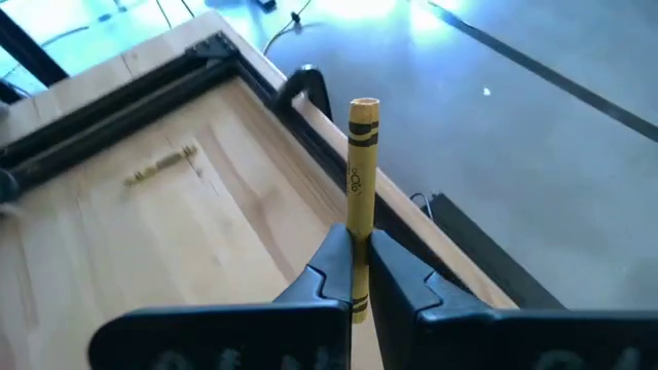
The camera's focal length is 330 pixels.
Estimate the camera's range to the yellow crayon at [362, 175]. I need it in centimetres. 9.6
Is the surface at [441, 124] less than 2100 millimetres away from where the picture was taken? Yep
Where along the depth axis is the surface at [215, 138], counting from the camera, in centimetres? 40.6
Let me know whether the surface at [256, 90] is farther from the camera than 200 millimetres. Yep
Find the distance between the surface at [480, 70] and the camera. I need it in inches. 63.1
